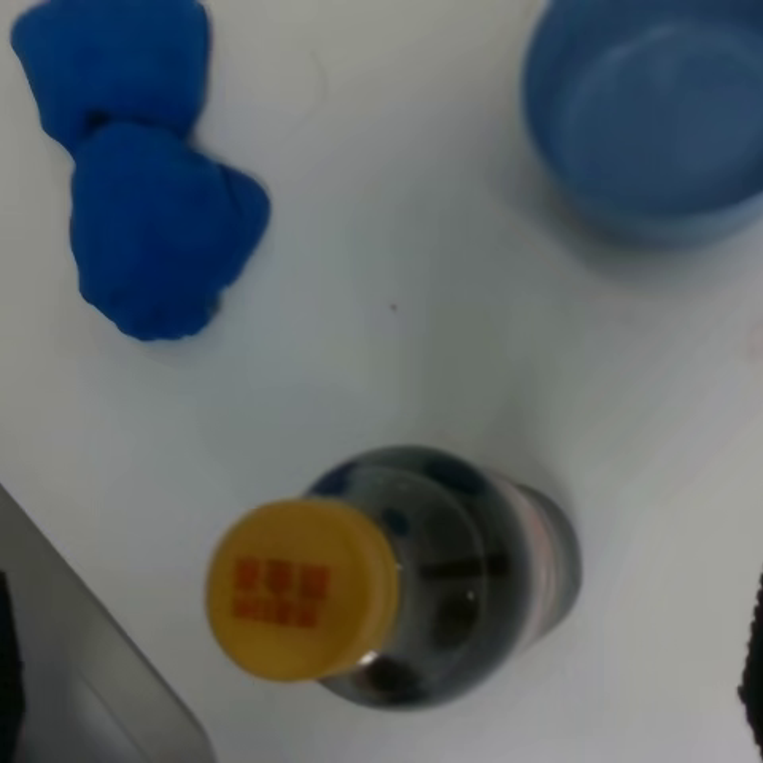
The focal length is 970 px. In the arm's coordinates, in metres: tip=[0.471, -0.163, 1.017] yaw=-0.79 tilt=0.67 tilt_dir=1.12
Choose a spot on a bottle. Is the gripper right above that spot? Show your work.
Bottle: at (398, 596)
Where the gripper would land: (491, 616)
Offset right in the picture ≈ -0.013 m
Offset up in the picture ≈ 0.004 m
Picture right, in the arm's axes = (cos(yaw), sin(yaw)) = (cos(-0.79), sin(-0.79)) = (0.704, -0.710)
Picture up, in the arm's axes = (-sin(yaw), cos(yaw)) = (0.710, 0.704)
Move = offset right × picture right + offset up × picture up = -0.013 × (0.704, -0.710) + 0.004 × (0.710, 0.704) = (-0.006, 0.012) m
New position = tip + move = (0.471, -0.163) + (-0.006, 0.012) = (0.465, -0.151) m
Distance to move = √((-0.006)² + 0.012²) = 0.013 m
Lined up (within 0.02 m)? 0.013 < 0.02, so yes
